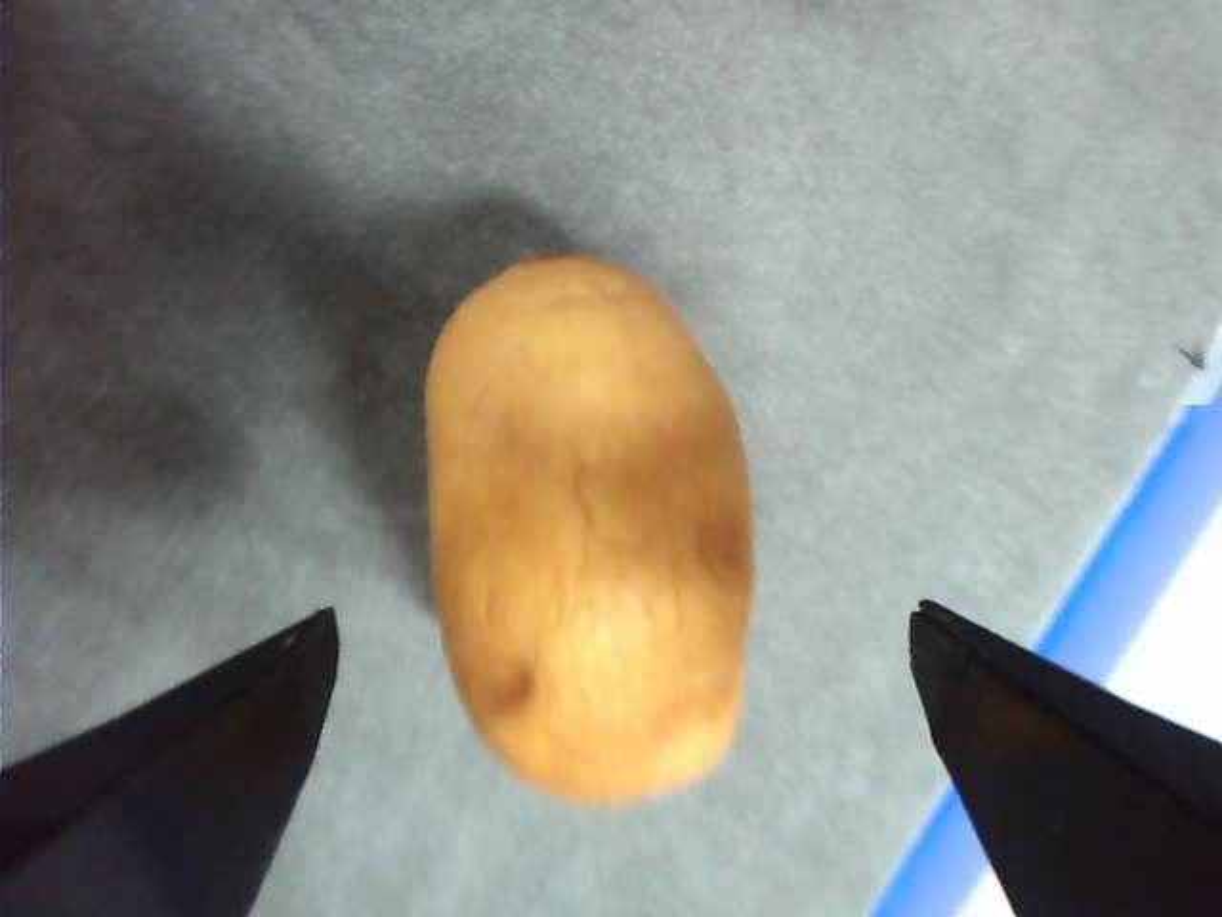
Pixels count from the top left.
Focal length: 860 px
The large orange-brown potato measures five centimetres across.
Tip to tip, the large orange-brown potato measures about nine centimetres.
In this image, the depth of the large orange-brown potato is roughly thirteen centimetres.
